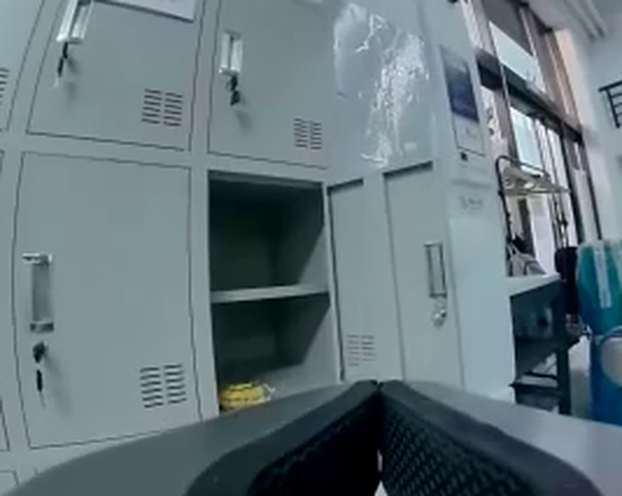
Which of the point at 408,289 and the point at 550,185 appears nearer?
the point at 408,289

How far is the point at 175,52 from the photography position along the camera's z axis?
0.566 meters

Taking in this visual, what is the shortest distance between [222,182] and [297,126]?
18.6 cm

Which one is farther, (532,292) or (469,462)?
(532,292)

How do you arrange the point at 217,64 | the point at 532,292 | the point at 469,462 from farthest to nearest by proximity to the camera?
the point at 532,292
the point at 217,64
the point at 469,462

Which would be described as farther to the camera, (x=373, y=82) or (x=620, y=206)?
(x=620, y=206)

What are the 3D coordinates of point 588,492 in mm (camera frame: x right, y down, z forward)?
(48, 47, 46)

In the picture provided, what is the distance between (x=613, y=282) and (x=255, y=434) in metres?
1.547

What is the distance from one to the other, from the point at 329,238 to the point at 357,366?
25.8 cm

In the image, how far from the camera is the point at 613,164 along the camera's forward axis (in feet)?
13.231

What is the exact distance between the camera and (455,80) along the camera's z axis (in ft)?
5.865

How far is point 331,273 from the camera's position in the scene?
27.45 inches

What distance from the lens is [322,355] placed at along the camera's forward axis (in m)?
0.818

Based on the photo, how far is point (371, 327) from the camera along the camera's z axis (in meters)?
0.643

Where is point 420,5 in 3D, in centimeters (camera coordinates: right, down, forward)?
(61.1, -143.6, 172.0)

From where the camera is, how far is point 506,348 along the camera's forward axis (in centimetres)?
88.1

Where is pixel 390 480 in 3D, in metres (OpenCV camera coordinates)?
(0.022, 0.072, 0.097)

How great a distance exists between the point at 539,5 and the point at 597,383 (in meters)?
5.360

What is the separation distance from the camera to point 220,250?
98.5cm

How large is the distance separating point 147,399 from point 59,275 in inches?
8.56

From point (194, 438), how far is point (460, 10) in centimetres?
272.8

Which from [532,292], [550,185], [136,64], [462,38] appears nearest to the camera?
[136,64]

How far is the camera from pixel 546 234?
2847mm
